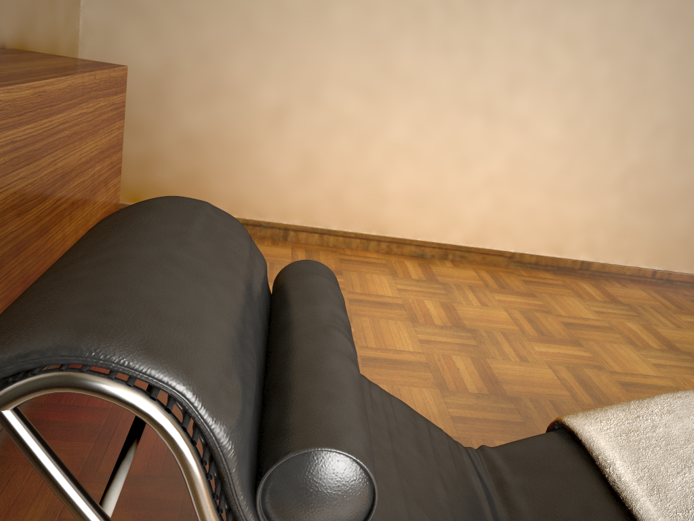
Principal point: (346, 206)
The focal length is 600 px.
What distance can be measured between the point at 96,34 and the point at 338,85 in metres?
1.24

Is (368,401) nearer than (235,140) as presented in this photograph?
Yes

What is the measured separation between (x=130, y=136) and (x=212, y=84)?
52 centimetres

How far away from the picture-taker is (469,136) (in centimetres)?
332

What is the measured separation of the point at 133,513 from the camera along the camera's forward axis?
4.51 ft

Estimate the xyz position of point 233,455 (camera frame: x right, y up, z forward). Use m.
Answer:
(-0.12, -0.25, 0.61)

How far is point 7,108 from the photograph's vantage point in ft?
4.40

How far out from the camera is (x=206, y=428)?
23.4 inches

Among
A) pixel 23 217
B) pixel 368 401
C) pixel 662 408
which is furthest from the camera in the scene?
pixel 23 217

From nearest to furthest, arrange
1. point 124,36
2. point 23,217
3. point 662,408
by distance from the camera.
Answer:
point 662,408
point 23,217
point 124,36

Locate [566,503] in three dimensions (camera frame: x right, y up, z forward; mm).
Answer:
(405, -548, 1106)

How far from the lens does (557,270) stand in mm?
3586

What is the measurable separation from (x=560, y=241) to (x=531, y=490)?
2.58 m

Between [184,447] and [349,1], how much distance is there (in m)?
2.80

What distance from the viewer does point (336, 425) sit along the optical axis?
66cm

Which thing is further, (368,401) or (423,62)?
(423,62)

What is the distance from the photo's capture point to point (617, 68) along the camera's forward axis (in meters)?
3.29

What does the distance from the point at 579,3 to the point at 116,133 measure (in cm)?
243

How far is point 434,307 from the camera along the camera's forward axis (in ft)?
9.17

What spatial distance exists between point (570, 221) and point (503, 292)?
714 mm

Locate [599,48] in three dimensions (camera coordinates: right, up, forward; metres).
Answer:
(1.37, 0.86, 3.25)

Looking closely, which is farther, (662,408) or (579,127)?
(579,127)

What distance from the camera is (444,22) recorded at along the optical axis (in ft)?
10.3
